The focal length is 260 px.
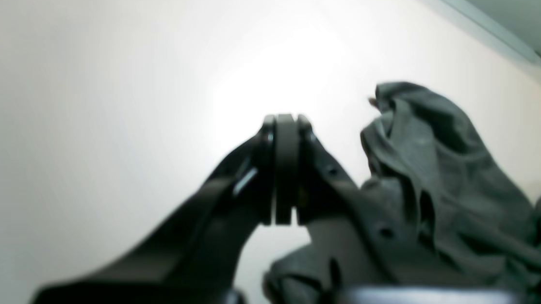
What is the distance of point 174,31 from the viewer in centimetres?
27.6

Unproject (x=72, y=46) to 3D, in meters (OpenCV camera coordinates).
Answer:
(-0.176, -0.094, 0.237)

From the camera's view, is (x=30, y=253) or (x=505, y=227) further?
(x=505, y=227)

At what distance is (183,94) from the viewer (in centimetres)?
25.0

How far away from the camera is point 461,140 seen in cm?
31.1

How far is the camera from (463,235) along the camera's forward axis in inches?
10.41

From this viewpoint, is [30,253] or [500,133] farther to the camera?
[500,133]

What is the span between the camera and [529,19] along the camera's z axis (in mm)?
525

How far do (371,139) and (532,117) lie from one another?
367 mm

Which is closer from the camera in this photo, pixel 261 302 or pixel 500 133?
pixel 261 302

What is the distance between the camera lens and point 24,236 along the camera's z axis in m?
0.181

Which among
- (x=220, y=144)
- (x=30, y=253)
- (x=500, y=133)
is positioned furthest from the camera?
(x=500, y=133)

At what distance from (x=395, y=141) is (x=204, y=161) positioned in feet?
0.683

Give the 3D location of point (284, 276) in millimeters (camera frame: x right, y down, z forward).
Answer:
(11, 101, 217)

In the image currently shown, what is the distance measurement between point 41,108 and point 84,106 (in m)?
0.028

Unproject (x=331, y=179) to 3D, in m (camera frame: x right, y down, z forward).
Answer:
(0.019, 0.009, 0.081)

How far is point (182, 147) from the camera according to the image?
234 mm

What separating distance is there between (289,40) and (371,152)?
0.544 ft

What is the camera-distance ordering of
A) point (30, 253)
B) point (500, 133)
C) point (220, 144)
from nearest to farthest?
1. point (30, 253)
2. point (220, 144)
3. point (500, 133)

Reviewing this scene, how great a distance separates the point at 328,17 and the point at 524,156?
1.182 feet

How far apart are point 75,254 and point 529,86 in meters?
0.696

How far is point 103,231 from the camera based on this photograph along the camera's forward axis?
0.647 ft

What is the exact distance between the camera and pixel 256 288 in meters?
0.214
